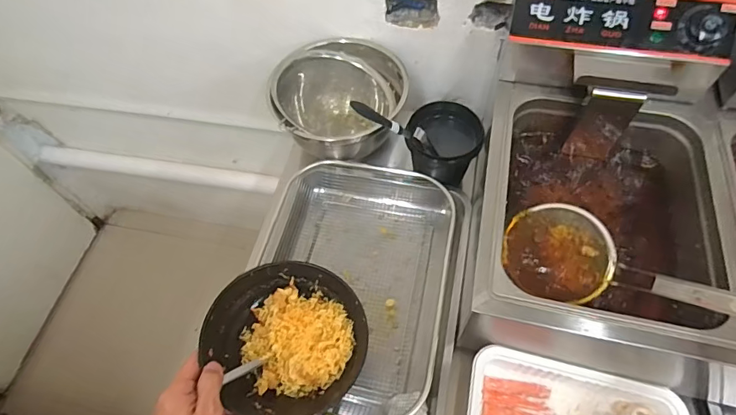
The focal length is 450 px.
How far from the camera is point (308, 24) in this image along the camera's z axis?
31.30 inches

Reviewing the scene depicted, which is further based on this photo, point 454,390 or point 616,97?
point 454,390

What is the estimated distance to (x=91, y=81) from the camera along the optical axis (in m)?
1.241

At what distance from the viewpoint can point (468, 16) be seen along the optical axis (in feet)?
2.367

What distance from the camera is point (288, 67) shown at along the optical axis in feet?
2.497

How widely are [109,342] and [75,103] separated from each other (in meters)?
0.885

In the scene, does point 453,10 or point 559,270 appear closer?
point 559,270

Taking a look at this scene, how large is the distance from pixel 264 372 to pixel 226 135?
819 millimetres

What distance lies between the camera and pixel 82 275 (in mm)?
1591

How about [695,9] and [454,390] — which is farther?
[454,390]

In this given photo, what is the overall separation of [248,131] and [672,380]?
1.009 metres

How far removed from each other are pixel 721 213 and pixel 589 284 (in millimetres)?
170

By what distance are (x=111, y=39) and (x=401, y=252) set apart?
0.964 m

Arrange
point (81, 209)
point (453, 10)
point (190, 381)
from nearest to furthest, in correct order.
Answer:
point (190, 381)
point (453, 10)
point (81, 209)

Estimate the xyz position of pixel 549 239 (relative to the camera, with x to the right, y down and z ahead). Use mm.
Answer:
(246, 43, 609)

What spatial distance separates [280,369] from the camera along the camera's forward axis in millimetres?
522

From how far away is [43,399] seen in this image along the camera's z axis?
1546 mm

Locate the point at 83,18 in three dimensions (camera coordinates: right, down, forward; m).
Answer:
(-0.687, -0.457, 1.061)

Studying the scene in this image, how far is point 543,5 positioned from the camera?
0.589 meters

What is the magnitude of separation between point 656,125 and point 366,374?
1.737ft

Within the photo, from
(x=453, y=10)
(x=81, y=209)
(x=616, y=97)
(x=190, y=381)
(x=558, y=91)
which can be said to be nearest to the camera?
(x=190, y=381)

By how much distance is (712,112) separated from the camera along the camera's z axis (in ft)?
2.066

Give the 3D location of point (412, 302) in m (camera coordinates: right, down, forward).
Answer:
(0.066, 0.142, 0.671)
